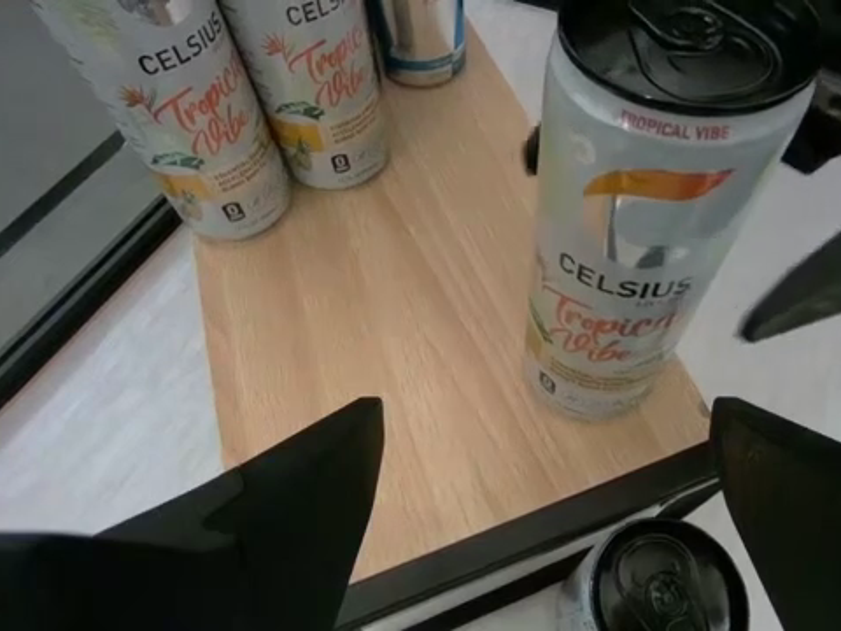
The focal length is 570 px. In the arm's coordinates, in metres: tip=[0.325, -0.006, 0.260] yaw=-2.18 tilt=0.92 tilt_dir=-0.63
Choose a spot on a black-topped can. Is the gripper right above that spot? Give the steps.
Black-topped can: pixel (654, 579)
Spot straight below the gripper: (517, 528)
Error right in the image ≈ 0.049 m
Error up in the image ≈ -0.012 m
Image right, in the arm's axes = (cos(yaw), sin(yaw)) = (cos(-2.18), sin(-2.18)) = (-0.572, -0.820)
Image up, in the arm's axes = (-sin(yaw), cos(yaw)) = (0.820, -0.572)
Move = error right * image right + error up * image up = 0.049 * (-0.572, -0.820) + (-0.012) * (0.820, -0.572) = (-0.038, -0.033) m
New position = tip + move = (0.325, -0.006) + (-0.038, -0.033) = (0.287, -0.039) m
Length of the move = sqrt((-0.038)^2 + (-0.033)^2) = 0.050 m
Lined up (within 0.02 m)? 0.050 >= 0.02, so no
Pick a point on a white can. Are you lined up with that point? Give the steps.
White can: pixel (303, 42)
Spot straight below the gripper: (517, 528)
Error right in the image ≈ -0.083 m
Error up in the image ≈ 0.174 m
Image right, in the arm's axes = (cos(yaw), sin(yaw)) = (cos(-2.18), sin(-2.18)) = (-0.572, -0.820)
Image up, in the arm's axes = (-sin(yaw), cos(yaw)) = (0.820, -0.572)
Move = error right * image right + error up * image up = -0.083 * (-0.572, -0.820) + 0.174 * (0.820, -0.572) = (0.190, -0.031) m
New position = tip + move = (0.325, -0.006) + (0.190, -0.031) = (0.515, -0.037) m
Length of the move = sqrt(0.190^2 + (-0.031)^2) = 0.193 m
Lined up (within 0.02 m)? 0.193 >= 0.02, so no
